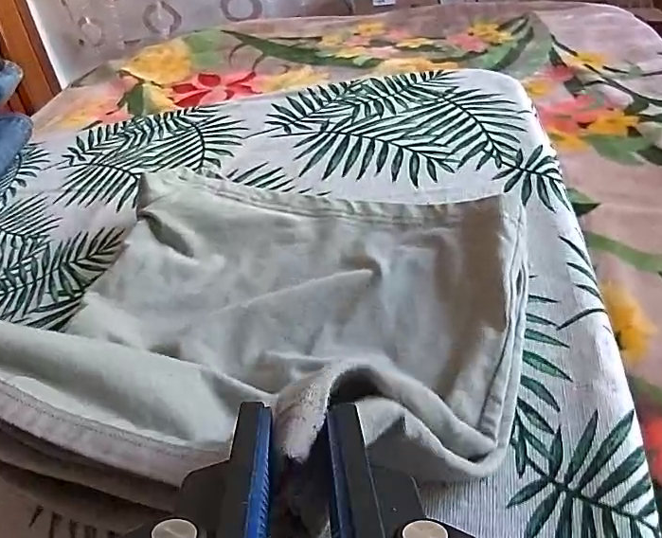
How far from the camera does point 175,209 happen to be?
0.32 meters

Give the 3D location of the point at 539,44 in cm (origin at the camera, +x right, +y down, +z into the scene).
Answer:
(44.5, -47.2, 112.5)

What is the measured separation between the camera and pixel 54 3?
2.04m

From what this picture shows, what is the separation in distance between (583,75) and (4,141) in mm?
955

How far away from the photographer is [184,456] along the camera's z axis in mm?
140

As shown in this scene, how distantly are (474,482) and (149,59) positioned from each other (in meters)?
1.42

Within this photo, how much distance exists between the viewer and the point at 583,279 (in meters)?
0.26

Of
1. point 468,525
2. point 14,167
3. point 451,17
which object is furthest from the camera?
point 451,17

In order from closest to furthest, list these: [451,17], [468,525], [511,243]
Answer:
[468,525] → [511,243] → [451,17]

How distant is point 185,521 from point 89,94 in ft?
4.61

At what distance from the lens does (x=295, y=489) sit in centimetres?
11.8

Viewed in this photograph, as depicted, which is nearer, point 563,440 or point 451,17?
point 563,440

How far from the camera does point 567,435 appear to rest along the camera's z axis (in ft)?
0.66

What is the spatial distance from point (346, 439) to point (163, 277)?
0.662ft

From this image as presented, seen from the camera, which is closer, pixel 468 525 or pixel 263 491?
pixel 263 491

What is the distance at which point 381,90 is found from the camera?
455mm

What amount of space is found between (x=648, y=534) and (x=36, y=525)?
238 millimetres

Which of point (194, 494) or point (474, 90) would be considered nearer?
point (194, 494)

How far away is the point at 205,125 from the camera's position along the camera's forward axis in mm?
478

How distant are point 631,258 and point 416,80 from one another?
0.35 meters

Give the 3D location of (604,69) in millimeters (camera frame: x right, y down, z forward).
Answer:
(526, -379, 989)

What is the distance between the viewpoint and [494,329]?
23.1 centimetres

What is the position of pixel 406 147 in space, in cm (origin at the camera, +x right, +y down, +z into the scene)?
(5.0, -8.0, 38.1)
